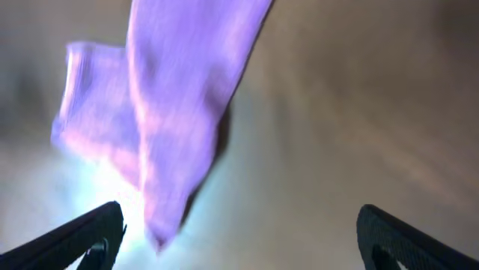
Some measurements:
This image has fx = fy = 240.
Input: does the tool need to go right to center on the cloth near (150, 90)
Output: no
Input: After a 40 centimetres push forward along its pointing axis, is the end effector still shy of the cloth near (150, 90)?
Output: no
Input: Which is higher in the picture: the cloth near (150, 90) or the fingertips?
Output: the cloth near (150, 90)
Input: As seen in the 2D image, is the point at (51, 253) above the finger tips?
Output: no
